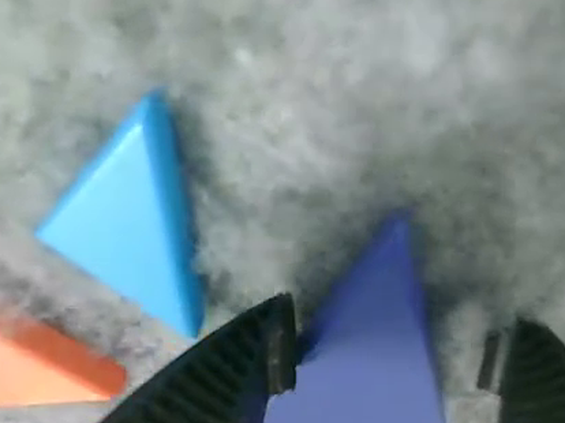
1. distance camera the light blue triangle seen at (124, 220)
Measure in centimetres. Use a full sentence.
In this image, the depth of the light blue triangle seen at (124, 220) is roughly 10.5 cm.
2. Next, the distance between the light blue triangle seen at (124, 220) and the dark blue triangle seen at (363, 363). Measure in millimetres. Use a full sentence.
Taking depth into account, the light blue triangle seen at (124, 220) and the dark blue triangle seen at (363, 363) are 51 mm apart.
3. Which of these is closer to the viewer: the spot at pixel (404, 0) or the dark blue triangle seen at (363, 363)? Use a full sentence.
Depth-wise, of the spot at pixel (404, 0) and the dark blue triangle seen at (363, 363), the nearer is the spot at pixel (404, 0).
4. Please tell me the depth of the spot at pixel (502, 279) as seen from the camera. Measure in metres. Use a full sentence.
The spot at pixel (502, 279) appears at a camera distance of 0.108 m.
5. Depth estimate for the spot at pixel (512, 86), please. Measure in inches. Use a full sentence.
The spot at pixel (512, 86) appears at a camera distance of 3.5 in.
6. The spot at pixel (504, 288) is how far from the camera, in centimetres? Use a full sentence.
The spot at pixel (504, 288) is at a depth of 11.0 cm.
